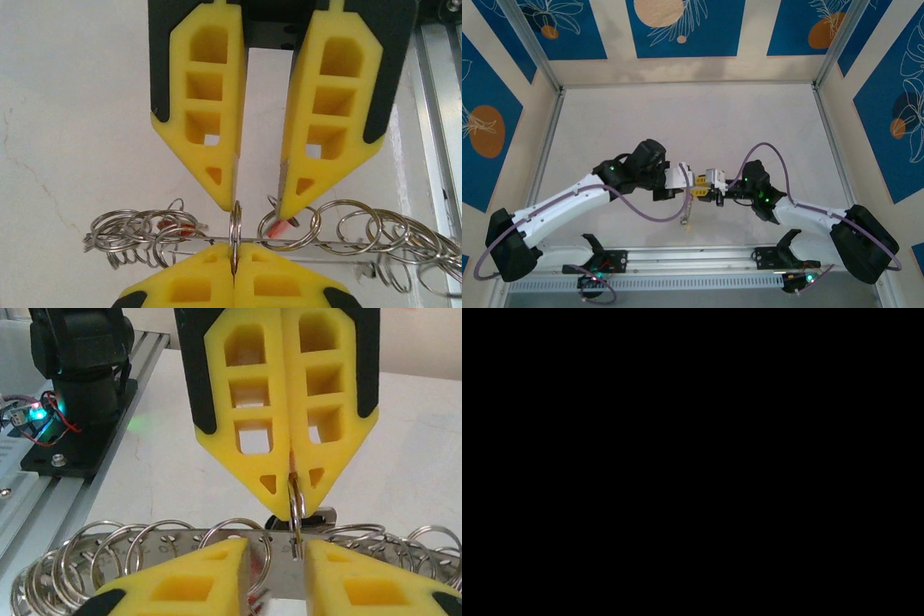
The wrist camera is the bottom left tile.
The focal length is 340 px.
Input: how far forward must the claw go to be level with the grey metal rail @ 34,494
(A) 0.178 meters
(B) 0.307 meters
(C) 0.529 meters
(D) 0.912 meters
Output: A
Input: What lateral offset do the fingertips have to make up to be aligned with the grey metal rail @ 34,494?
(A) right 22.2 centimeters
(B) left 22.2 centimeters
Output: B
